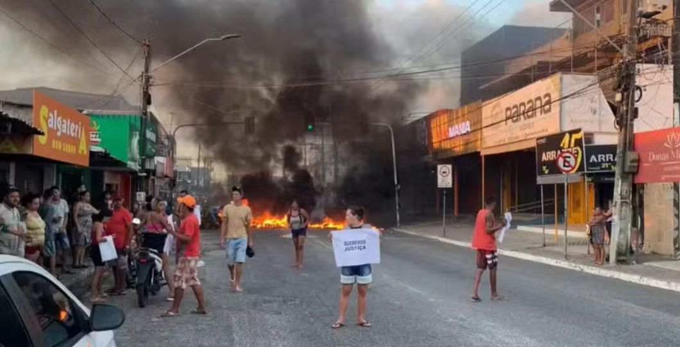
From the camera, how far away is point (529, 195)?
29.8 m

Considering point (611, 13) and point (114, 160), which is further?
point (611, 13)

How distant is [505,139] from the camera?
85.2 ft

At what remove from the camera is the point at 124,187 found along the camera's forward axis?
2889cm

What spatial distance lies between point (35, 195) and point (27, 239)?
2.22ft

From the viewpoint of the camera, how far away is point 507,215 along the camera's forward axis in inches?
345

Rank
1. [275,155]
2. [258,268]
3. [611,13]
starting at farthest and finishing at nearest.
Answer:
[275,155] > [611,13] > [258,268]

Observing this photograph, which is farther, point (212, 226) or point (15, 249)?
point (212, 226)

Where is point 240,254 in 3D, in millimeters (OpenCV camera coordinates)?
(-1527, 1233, 9406)

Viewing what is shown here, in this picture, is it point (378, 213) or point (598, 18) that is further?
point (378, 213)

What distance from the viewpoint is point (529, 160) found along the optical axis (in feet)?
97.6

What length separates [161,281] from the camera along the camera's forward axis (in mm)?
9328

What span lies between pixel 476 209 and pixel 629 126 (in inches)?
895

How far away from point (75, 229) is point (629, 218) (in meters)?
11.3

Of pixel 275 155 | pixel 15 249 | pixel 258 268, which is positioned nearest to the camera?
pixel 15 249

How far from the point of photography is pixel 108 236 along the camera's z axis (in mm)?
8531

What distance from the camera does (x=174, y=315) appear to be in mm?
7211

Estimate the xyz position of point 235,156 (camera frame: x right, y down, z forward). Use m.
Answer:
(-5.80, -0.94, 34.00)

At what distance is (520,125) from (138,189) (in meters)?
15.6

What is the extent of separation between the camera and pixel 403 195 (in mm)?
42875

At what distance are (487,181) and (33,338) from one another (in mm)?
32672

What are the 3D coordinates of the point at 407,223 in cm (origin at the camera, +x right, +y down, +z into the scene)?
(362, 272, 3316)

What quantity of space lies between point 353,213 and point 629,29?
9.43 m
